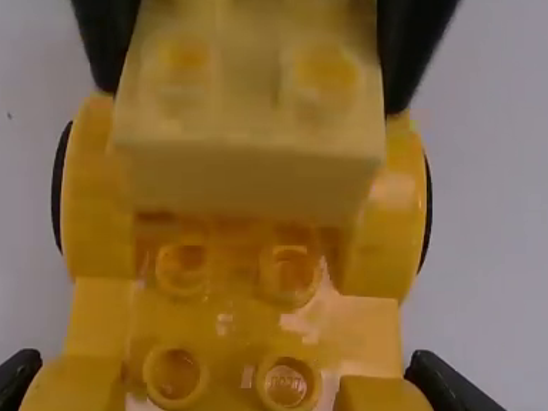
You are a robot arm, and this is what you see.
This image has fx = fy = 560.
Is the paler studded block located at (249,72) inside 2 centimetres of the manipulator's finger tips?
No
